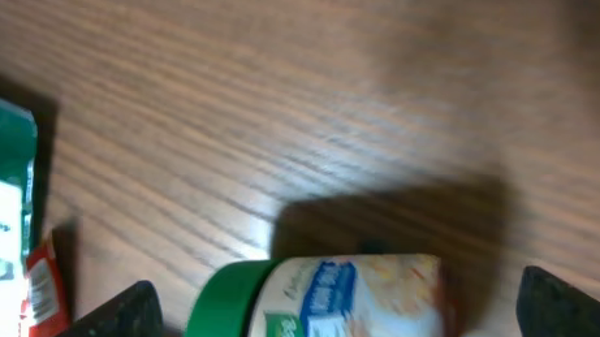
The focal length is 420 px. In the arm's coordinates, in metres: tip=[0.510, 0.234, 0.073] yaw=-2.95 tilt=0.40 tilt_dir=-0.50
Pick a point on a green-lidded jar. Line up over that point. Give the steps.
Green-lidded jar: pixel (323, 325)
Spot straight below the gripper: (391, 211)
Error right in the picture ≈ -0.010 m
Error up in the picture ≈ -0.020 m
Picture right, in the arm's axes = (cos(yaw), sin(yaw)) = (cos(-2.95), sin(-2.95)) = (-0.982, -0.190)
Picture up, in the arm's axes = (-sin(yaw), cos(yaw)) = (0.190, -0.982)
Move = error right × picture right + error up × picture up = -0.010 × (-0.982, -0.190) + (-0.020) × (0.190, -0.982) = (0.006, 0.022) m
Target = tip + move = (0.510, 0.234) + (0.006, 0.022) = (0.516, 0.256) m
Length of the move = √(0.006² + 0.022²) = 0.023 m
Lined up before moving (within 0.02 m)? 0.023 ≥ 0.02, so no
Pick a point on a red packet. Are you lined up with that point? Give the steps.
Red packet: pixel (44, 319)
Spot straight below the gripper: (391, 211)
Error right in the picture ≈ -0.178 m
Error up in the picture ≈ -0.073 m
Picture right, in the arm's axes = (cos(yaw), sin(yaw)) = (cos(-2.95), sin(-2.95)) = (-0.982, -0.190)
Picture up, in the arm's axes = (-sin(yaw), cos(yaw)) = (0.190, -0.982)
Move = error right × picture right + error up × picture up = -0.178 × (-0.982, -0.190) + (-0.073) × (0.190, -0.982) = (0.161, 0.106) m
Target = tip + move = (0.510, 0.234) + (0.161, 0.106) = (0.671, 0.340) m
Length of the move = √(0.161² + 0.106²) = 0.193 m
Lined up (within 0.02 m)? 0.193 ≥ 0.02, so no
